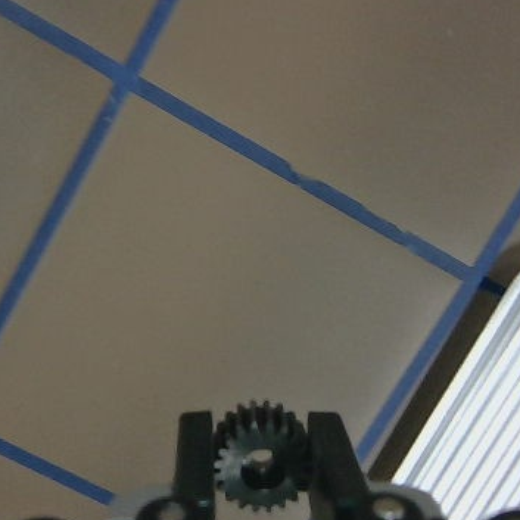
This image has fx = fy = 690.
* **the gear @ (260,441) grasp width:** 18 millimeters
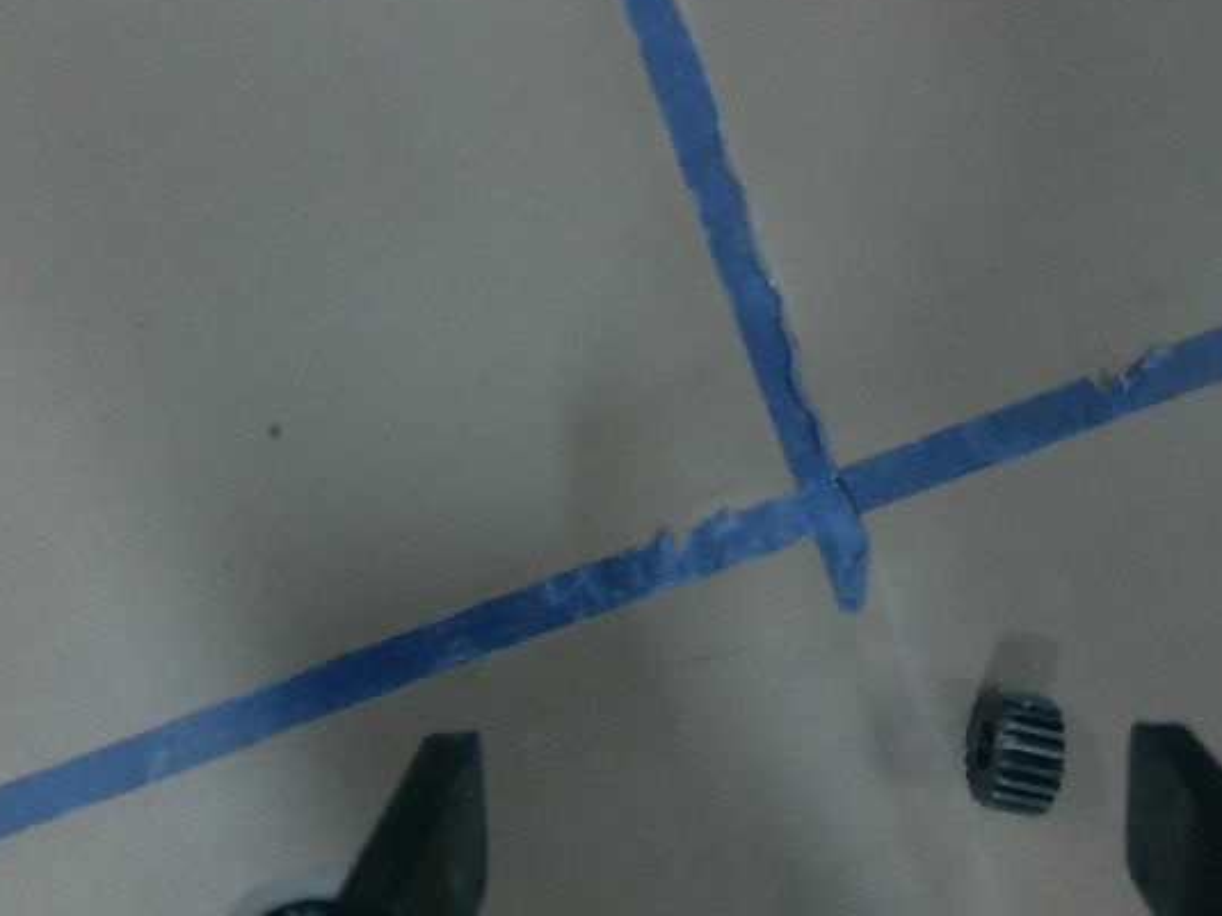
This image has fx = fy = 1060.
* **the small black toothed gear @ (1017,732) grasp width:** 18 millimeters
